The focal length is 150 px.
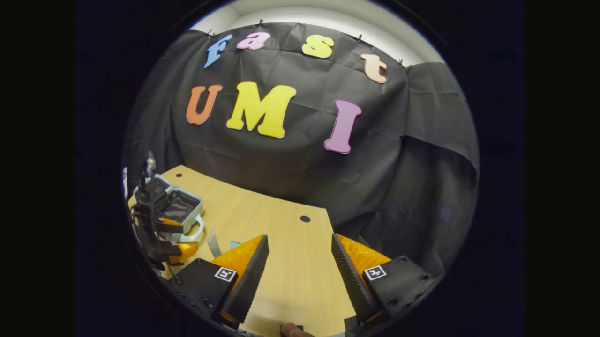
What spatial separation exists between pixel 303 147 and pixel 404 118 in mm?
763

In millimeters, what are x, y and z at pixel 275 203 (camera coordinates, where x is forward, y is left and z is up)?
(827, 117, -130)

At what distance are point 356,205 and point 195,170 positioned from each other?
1087 millimetres

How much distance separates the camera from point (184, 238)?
1.253 ft

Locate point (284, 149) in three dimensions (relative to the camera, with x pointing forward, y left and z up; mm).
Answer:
(775, 67, 197)

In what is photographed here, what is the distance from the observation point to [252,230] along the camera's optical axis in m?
0.59

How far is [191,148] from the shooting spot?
765 mm

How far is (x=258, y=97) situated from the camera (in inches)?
26.73

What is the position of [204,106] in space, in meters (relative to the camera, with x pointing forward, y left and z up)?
(0.678, 0.549, 0.512)

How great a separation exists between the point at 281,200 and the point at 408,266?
32.60 inches

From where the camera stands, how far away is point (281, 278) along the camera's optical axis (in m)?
0.40

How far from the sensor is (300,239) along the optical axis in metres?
0.61

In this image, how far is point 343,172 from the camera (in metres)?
0.87

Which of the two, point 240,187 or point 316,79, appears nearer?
point 316,79

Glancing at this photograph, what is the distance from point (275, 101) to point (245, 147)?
0.32 m

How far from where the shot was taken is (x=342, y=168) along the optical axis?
86.0 cm

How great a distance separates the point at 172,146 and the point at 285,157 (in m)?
0.77

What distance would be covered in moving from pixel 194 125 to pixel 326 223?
39.74 inches

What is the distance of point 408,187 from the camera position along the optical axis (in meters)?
0.81

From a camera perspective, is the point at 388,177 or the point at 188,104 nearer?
the point at 188,104
